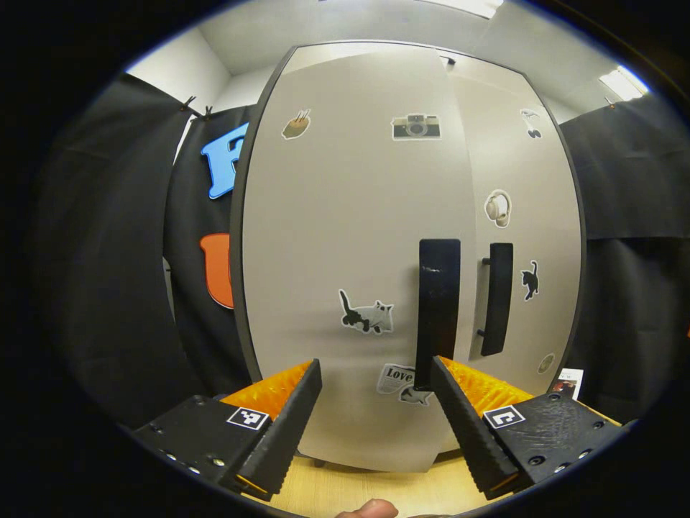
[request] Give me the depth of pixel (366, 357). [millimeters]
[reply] Along the camera's viewing axis, pixel (366, 357) is 185 mm out.
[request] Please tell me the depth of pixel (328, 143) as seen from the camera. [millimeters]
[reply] From where the picture was taken, pixel (328, 143) is about 189 mm away.
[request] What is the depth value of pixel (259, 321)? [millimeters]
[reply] The range from the camera to pixel (259, 321) is 205 mm.
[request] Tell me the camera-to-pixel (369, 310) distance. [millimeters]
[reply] The depth of pixel (369, 310) is 184 mm.
